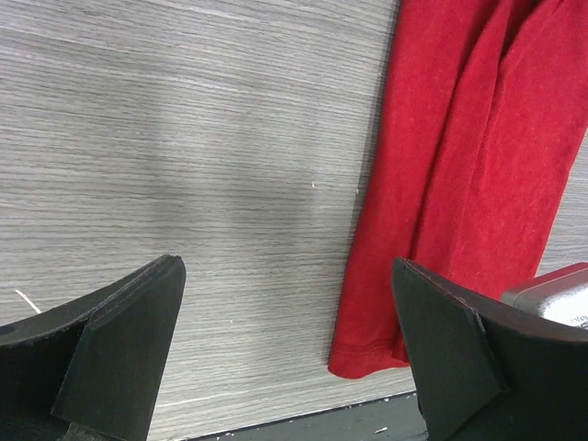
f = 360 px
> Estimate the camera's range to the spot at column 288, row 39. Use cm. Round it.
From the lens, the spot at column 288, row 39 is about 21cm away.
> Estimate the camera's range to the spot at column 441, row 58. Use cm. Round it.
From the lens, the spot at column 441, row 58 is about 24cm away.
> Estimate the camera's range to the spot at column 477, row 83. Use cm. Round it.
From the lens, the spot at column 477, row 83 is about 26cm away.
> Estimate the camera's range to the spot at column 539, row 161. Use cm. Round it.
From the lens, the spot at column 539, row 161 is about 31cm away.
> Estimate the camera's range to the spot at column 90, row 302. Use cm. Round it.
From the lens, the spot at column 90, row 302 is about 9cm away.
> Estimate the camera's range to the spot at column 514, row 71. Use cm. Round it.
From the lens, the spot at column 514, row 71 is about 27cm away.
